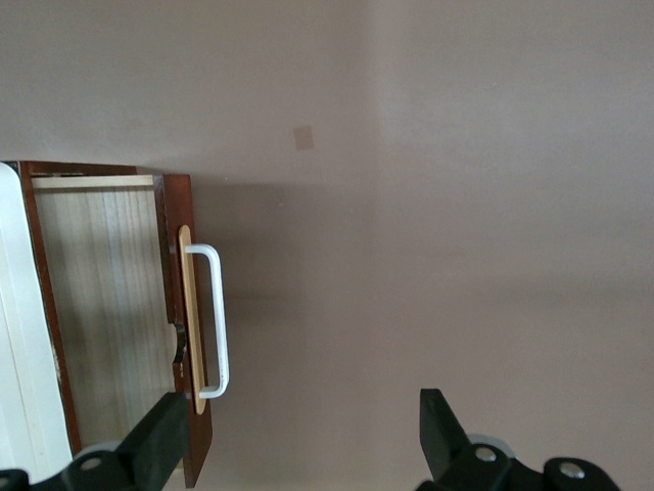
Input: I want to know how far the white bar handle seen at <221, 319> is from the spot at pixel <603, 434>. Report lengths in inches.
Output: 24 inches
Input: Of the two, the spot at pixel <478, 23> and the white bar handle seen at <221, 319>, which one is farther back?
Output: the spot at pixel <478, 23>
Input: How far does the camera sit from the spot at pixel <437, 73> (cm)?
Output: 51 centimetres
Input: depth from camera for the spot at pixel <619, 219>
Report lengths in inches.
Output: 22 inches
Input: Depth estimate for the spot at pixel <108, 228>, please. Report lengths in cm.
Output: 42 centimetres
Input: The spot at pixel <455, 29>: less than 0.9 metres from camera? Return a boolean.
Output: true
